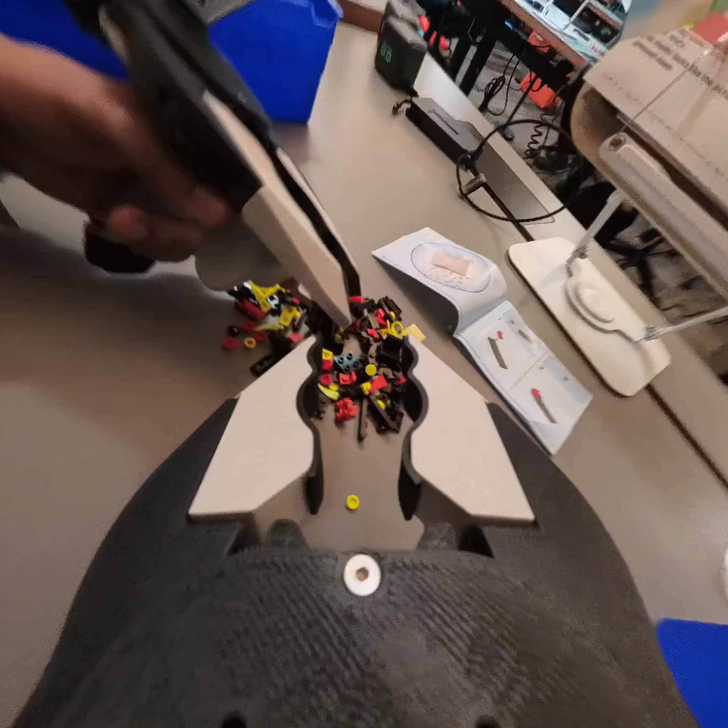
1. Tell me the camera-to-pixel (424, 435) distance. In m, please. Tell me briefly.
Measured from the camera, pixel (424, 435) is 0.081 m away.
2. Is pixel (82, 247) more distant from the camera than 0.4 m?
no
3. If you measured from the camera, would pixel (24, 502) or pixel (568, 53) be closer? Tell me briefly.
Of pixel (24, 502) and pixel (568, 53), nearest the camera position is pixel (24, 502).
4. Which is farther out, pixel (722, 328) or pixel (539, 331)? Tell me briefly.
Between pixel (722, 328) and pixel (539, 331), the more distant from the lens is pixel (722, 328).
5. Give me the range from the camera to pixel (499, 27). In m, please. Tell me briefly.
In camera coordinates, pixel (499, 27) has a depth of 1.513 m.
